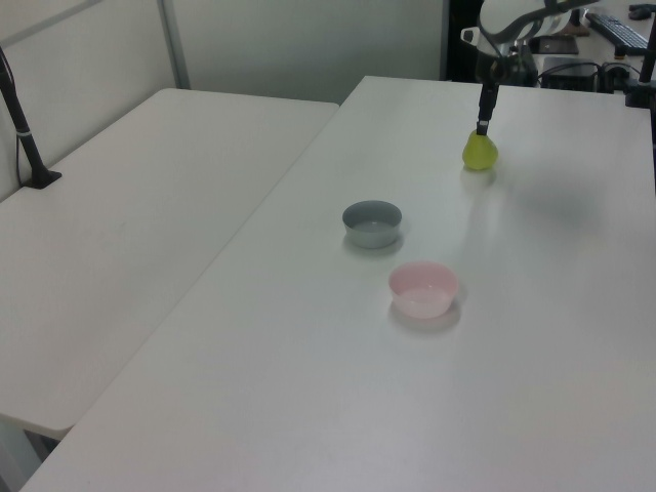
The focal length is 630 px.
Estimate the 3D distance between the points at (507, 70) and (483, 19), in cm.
18.3
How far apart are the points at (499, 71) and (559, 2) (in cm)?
26.3
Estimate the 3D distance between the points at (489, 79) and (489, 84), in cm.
1.1
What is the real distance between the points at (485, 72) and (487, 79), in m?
0.015
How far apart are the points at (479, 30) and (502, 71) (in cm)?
9.5
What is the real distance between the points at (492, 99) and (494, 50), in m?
0.096
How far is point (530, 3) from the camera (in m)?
1.048
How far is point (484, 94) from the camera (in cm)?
127.2
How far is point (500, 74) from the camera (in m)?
1.275
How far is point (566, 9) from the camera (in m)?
1.012
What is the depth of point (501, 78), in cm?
127.9
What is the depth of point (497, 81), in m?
1.282
